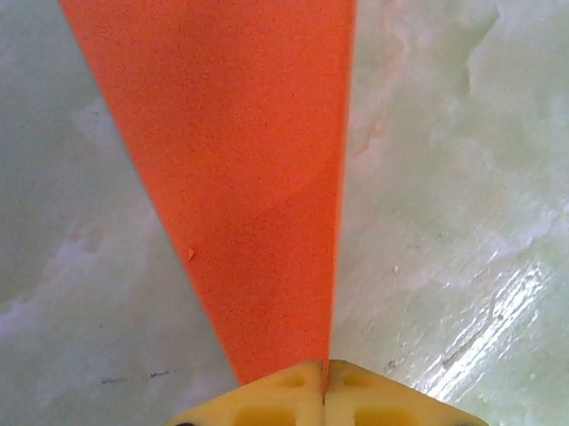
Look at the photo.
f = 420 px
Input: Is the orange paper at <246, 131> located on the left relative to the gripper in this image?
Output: Yes
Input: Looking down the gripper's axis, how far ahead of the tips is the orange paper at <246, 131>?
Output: Approximately 1.7 inches
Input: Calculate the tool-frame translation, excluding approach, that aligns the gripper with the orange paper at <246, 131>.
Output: Left: 0.9 inches, up: 1.6 inches
